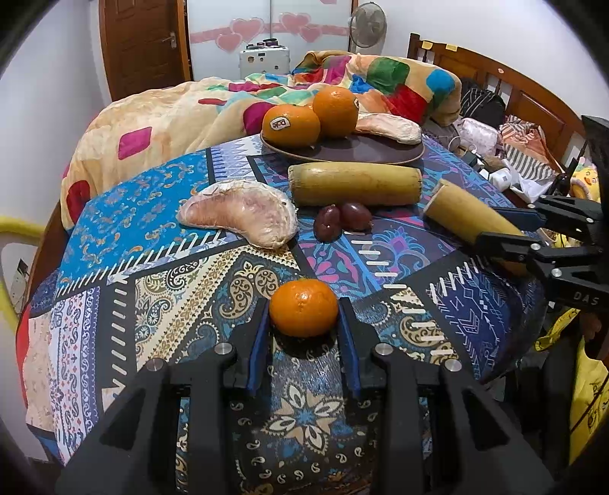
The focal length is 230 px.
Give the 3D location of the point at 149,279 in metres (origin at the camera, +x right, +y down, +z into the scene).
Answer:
(-0.112, 0.025, 0.140)

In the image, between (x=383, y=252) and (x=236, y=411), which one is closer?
(x=236, y=411)

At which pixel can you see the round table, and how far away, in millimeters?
(152,289), 136 millimeters

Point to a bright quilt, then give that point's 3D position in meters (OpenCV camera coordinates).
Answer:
[182, 110], at (-0.299, -0.329, 0.443)

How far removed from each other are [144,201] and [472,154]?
33.16 inches

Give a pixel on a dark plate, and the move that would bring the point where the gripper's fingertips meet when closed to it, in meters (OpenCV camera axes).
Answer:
(365, 152), offset (0.068, -0.140, 0.114)

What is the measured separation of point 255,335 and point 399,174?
152 millimetres

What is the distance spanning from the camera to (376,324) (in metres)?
0.120

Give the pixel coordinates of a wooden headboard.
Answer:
[514, 91]

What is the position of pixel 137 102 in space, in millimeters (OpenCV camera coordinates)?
(-506, -432, 471)

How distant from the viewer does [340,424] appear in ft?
0.275

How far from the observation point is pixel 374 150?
0.250m

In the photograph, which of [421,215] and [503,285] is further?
[421,215]

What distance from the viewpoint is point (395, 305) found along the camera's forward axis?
0.417 feet

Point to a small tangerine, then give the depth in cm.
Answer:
(303,307), 10.3 cm

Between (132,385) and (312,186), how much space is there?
15.9 cm

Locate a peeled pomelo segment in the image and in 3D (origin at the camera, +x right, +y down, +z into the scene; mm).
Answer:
[388,127], at (104, -147, 253)

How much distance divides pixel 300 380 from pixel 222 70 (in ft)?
7.030

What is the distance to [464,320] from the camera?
0.378 ft

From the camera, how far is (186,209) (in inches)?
6.86

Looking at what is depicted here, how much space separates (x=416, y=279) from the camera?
5.47 inches

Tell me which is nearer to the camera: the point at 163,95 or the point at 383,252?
the point at 383,252

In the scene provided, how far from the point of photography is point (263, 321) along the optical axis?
0.325 feet
